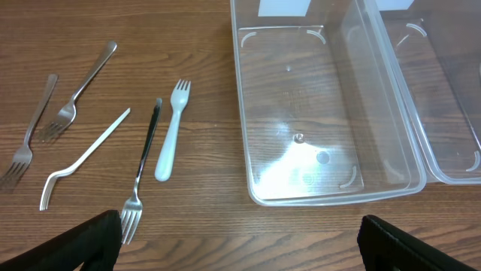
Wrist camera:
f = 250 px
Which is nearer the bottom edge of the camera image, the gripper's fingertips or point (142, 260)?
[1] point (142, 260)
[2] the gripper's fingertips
[1]
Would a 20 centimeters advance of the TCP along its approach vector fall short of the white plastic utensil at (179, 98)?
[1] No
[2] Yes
[2]
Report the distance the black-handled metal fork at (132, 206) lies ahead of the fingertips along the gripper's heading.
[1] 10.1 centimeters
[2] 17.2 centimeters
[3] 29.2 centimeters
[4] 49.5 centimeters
[2]
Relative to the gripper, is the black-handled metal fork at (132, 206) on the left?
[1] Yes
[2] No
[1]
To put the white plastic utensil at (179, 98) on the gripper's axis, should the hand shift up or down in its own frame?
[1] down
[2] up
[1]
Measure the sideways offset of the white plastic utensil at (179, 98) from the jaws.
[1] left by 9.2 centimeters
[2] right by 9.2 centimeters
[1]
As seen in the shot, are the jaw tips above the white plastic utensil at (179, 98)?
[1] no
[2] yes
[1]
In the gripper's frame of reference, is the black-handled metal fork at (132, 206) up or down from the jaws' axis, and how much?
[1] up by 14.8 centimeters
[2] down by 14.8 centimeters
[2]
